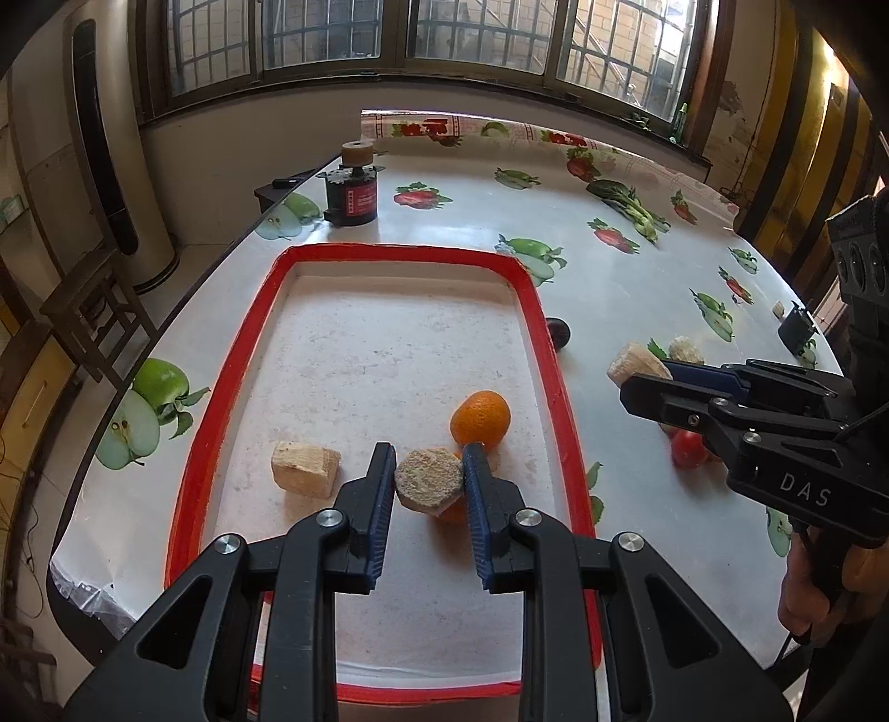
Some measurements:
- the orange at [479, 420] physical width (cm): 3
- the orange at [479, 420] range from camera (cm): 17
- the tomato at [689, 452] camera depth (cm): 18
